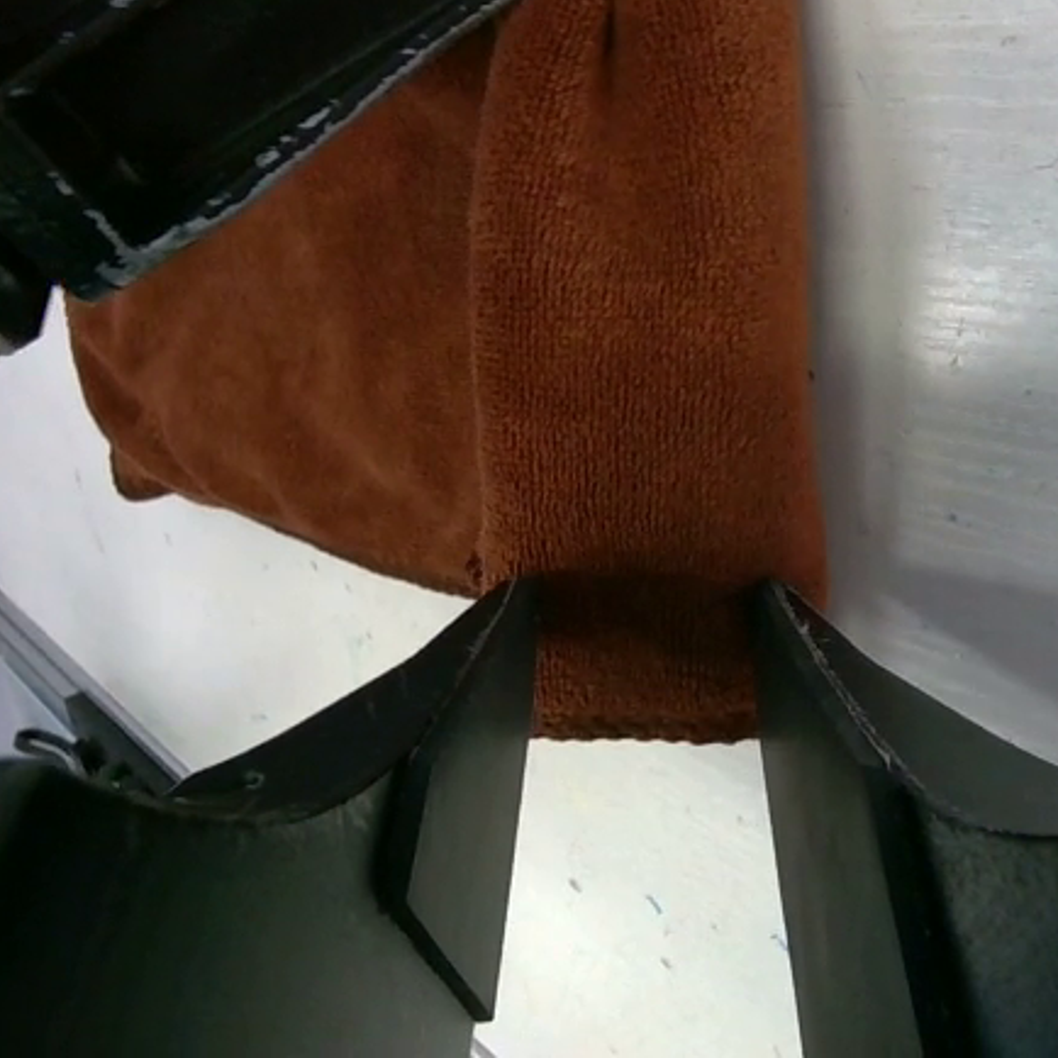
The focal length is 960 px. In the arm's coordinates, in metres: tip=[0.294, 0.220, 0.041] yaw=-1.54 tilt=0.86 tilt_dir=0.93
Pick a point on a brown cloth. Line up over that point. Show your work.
Brown cloth: at (493, 349)
Spot straight below the gripper: (641, 603)
Offset right in the picture: about -0.021 m
Offset up in the picture: about 0.039 m
Picture right, in the arm's axes = (cos(yaw), sin(yaw)) = (cos(-1.54), sin(-1.54)) = (0.031, -1.000)
Picture up, in the arm's axes = (-sin(yaw), cos(yaw)) = (1.000, 0.031)
Move = offset right * picture right + offset up * picture up = -0.021 * (0.031, -1.000) + 0.039 * (1.000, 0.031) = (0.038, 0.022) m
Target = tip + move = (0.294, 0.220) + (0.038, 0.022) = (0.332, 0.242) m
Length of the move = sqrt(0.038^2 + 0.022^2) = 0.044 m
Lined up already (within 0.02 m)? 0.044 >= 0.02, so no
